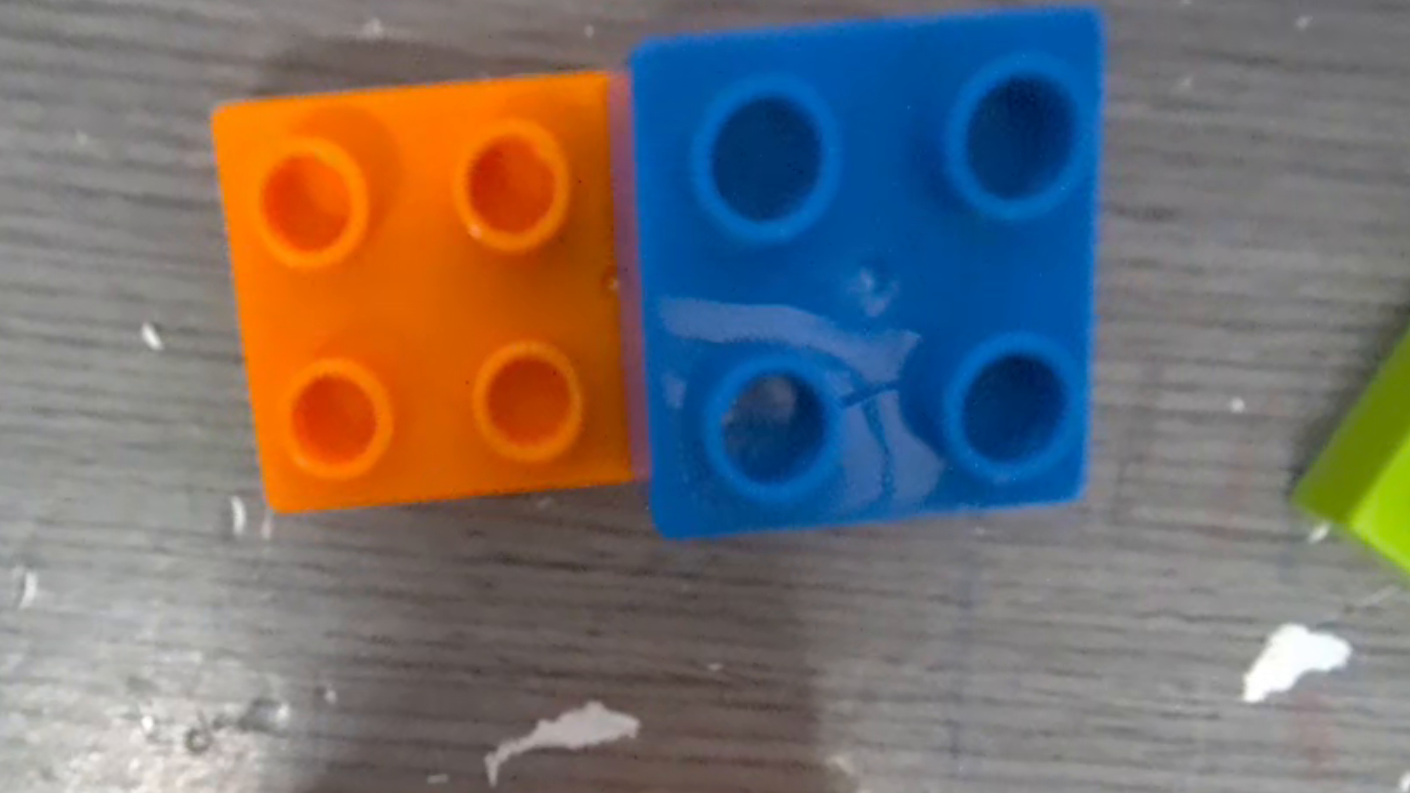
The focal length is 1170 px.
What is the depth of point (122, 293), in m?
0.102
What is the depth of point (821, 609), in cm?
11.3
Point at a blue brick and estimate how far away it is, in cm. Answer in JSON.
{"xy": [863, 171], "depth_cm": 7.3}
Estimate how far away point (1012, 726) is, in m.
0.117
